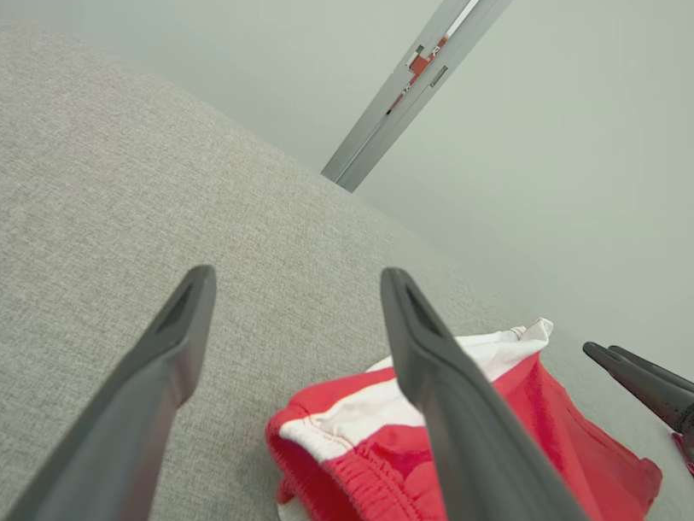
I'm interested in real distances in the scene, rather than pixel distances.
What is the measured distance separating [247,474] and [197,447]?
0.02 meters

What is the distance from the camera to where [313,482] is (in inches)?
6.14

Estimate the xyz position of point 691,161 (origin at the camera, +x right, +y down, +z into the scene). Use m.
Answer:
(0.569, -0.164, 0.754)

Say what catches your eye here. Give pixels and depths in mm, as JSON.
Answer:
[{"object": "pale wall", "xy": [591, 93], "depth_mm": 688}]

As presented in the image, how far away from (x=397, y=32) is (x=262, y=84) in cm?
22.4

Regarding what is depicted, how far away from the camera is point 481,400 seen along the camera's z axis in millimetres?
75

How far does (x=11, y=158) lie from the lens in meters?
0.20

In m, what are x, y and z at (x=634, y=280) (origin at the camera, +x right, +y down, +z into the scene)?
(0.563, 0.039, 0.894)

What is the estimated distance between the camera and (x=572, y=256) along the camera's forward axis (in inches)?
33.84

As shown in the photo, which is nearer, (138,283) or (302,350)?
(138,283)

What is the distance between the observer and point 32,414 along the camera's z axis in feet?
0.44

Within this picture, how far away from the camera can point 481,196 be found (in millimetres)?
788

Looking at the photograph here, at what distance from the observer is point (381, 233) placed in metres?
0.41

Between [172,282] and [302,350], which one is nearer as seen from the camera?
[172,282]

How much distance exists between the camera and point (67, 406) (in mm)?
142

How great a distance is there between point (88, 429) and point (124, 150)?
245mm

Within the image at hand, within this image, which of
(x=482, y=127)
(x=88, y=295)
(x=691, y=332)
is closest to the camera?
(x=88, y=295)

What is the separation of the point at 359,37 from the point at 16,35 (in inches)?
18.85
